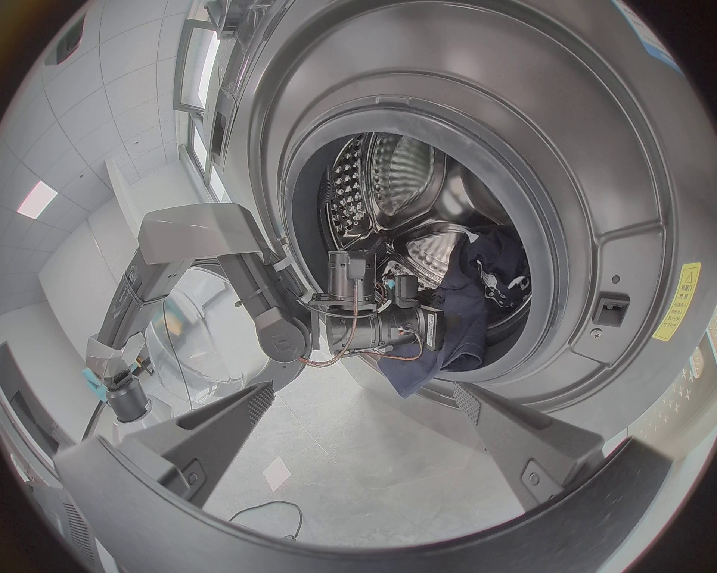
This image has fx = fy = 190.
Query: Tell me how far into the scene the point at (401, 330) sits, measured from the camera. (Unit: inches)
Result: Around 9.0 inches.
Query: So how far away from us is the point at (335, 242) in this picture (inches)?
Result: Around 13.0 inches.
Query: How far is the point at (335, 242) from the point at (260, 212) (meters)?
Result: Around 0.136 meters.
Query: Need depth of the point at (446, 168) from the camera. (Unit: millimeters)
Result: Around 312 millimeters.
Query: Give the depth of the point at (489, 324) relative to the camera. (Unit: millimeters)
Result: Around 222 millimeters.
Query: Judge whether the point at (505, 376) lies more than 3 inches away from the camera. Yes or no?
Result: Yes.
